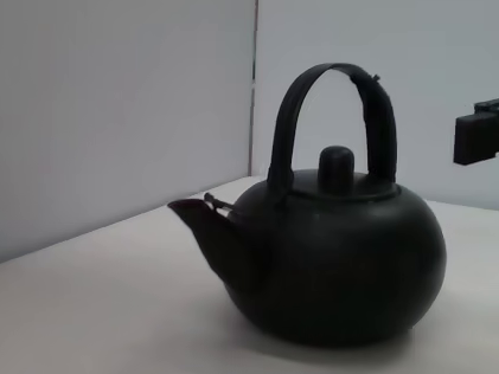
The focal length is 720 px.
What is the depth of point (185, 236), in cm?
61.3
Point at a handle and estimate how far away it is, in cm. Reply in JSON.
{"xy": [378, 109], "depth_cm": 43.2}
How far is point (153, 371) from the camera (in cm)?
38.1
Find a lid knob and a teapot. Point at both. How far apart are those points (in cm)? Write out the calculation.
Lid knob: at (336, 159), depth: about 41.0 cm
Teapot: at (328, 256), depth: about 37.9 cm
Offset across the image: about 5.5 cm
Depth offset = 41.0 - 37.9 = 3.1 cm
Total distance = sqrt(offset across the image^2 + depth offset^2) = sqrt(5.5^2 + 3.1^2) = 6.3 cm
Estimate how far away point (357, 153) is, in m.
0.787
